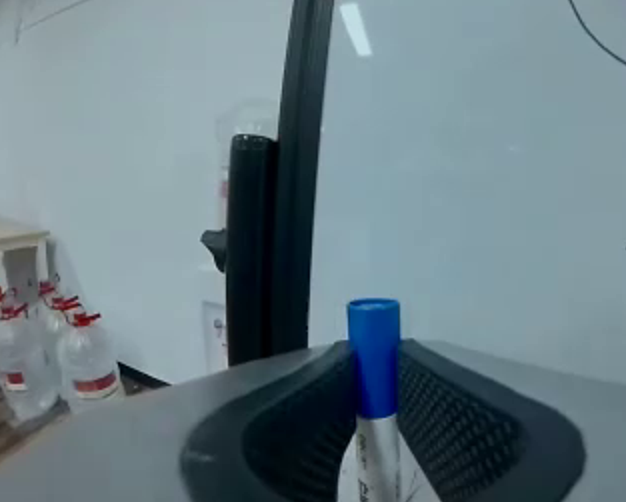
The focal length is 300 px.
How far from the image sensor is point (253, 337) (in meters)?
0.15

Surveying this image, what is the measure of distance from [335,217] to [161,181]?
1270 mm

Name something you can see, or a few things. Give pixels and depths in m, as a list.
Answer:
- white marker (379,465): 0.114 m

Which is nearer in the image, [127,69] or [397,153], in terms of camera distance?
[397,153]

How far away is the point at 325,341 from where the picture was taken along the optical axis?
0.15 metres

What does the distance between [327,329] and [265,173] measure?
81 millimetres

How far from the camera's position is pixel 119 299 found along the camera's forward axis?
1367 millimetres

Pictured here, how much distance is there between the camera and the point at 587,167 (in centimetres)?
9.7

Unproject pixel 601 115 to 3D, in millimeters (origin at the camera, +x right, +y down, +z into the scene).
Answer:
(129, -58, 89)

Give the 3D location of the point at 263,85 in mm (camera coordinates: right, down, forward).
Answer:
(-202, -599, 1010)

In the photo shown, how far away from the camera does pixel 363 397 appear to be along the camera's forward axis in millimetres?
110

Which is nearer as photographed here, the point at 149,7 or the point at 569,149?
the point at 569,149

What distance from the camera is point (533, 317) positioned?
12.0cm

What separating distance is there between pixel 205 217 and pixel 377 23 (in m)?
1.12

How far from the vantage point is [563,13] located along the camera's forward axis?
0.08 meters

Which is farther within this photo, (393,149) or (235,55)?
(235,55)

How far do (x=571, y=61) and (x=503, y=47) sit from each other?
0.03 metres

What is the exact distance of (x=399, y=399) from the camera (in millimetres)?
108
